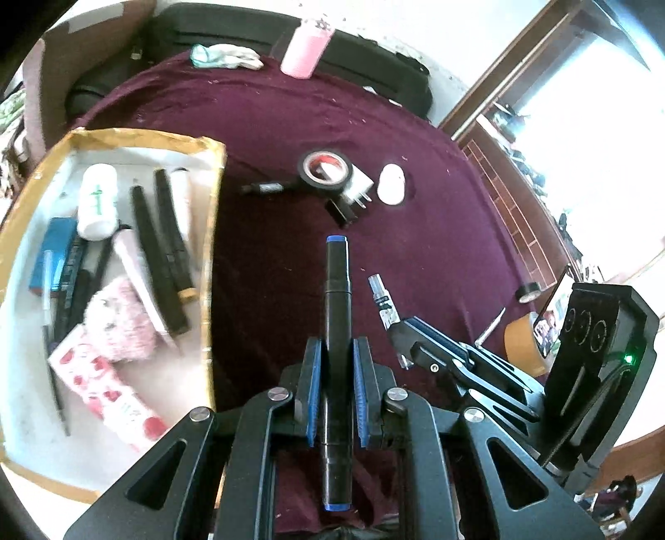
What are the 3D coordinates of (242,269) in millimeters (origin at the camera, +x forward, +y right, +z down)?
(199, -75, -9)

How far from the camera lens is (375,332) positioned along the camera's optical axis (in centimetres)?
22.9

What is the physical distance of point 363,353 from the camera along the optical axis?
0.106 m

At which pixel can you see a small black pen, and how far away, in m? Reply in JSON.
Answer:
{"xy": [266, 189], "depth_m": 0.240}

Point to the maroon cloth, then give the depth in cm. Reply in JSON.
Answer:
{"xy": [291, 125], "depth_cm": 33.7}

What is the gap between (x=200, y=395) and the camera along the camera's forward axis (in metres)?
0.135

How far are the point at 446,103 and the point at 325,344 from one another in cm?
204.4

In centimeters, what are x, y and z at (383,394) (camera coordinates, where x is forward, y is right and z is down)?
(8.1, 1.7, 3.9)

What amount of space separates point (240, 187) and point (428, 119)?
1.821 meters

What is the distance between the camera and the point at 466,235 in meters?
0.411

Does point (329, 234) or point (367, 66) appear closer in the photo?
point (329, 234)

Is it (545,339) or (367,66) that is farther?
(367,66)

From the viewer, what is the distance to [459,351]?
151mm

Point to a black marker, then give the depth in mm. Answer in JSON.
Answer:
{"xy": [338, 299], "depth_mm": 127}

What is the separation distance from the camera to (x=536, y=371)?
0.275 metres

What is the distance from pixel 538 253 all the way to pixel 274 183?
1101 mm

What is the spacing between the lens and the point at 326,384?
10.9 cm

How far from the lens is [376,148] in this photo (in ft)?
1.359

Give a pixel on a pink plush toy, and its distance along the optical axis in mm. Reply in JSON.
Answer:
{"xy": [119, 320], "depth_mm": 108}

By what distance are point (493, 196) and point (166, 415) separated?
4.602ft

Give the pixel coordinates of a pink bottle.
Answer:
(306,48)

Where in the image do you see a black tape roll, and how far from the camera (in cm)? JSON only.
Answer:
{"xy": [326, 170], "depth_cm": 26.2}

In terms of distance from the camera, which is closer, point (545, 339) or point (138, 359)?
point (138, 359)
